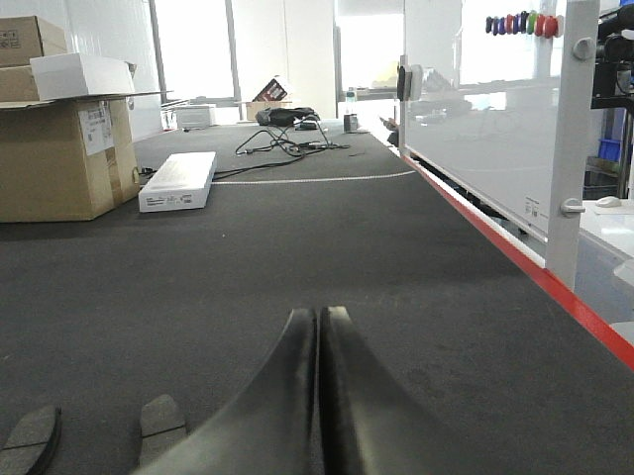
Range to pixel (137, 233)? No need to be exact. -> 940 millimetres
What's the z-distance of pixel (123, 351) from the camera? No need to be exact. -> 517 millimetres
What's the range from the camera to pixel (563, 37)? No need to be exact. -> 610 millimetres
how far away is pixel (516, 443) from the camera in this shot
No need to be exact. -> 364 millimetres
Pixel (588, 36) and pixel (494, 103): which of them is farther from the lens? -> pixel (494, 103)
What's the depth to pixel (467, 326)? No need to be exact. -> 536 millimetres
